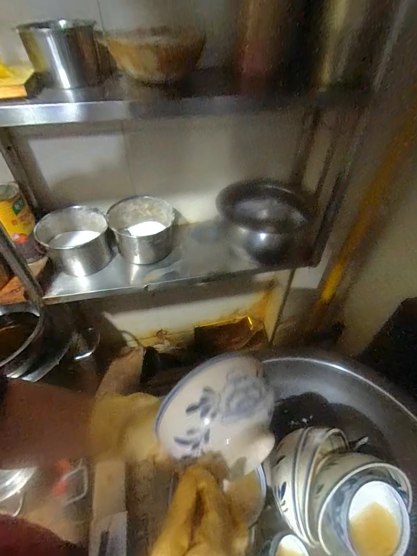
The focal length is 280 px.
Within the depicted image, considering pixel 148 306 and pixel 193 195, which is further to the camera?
pixel 148 306

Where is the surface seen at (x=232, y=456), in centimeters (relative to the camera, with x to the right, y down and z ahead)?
(2.8, 21.2, 32.8)

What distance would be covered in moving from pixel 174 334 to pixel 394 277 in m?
0.937

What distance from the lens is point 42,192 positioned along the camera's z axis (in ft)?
2.577

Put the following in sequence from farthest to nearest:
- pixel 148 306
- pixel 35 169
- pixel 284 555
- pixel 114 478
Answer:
1. pixel 148 306
2. pixel 35 169
3. pixel 114 478
4. pixel 284 555

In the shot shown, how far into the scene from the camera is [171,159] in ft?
2.493

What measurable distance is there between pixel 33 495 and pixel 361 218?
1.436 meters

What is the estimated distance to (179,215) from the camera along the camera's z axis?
90.4cm

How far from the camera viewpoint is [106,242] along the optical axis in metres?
0.738

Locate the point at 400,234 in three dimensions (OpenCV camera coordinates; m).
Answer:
(0.614, -0.138, 0.882)

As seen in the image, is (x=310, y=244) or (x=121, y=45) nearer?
(x=121, y=45)

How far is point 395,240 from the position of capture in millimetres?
899

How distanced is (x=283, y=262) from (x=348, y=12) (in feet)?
1.652

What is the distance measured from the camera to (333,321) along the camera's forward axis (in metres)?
1.131

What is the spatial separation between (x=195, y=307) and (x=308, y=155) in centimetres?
74.8

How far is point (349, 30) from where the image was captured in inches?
19.95

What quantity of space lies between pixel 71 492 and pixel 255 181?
1.204 meters

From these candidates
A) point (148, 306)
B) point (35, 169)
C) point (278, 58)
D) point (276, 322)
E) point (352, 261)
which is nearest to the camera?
point (278, 58)

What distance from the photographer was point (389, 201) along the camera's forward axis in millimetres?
832

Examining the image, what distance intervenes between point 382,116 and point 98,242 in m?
0.754

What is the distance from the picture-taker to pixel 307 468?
1.567ft

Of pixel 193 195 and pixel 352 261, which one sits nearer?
pixel 193 195

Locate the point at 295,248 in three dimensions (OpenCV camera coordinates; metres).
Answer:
(0.229, -0.078, 0.725)
